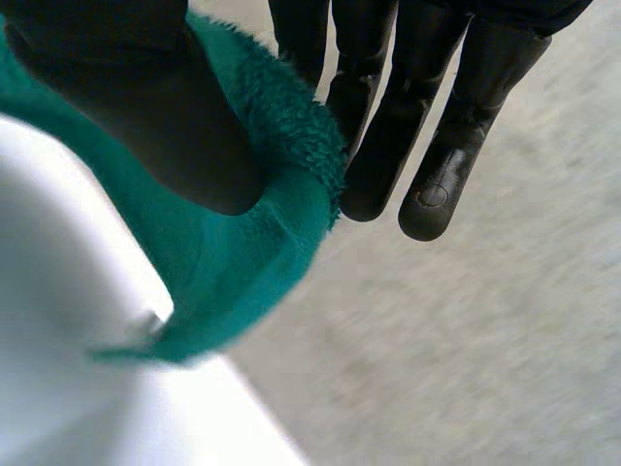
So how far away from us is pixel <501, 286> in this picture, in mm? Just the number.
556
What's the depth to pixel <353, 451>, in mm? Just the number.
586
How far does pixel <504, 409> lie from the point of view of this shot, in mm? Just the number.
548
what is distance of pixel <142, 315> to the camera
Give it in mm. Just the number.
533
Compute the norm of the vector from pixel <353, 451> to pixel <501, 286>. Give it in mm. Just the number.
336
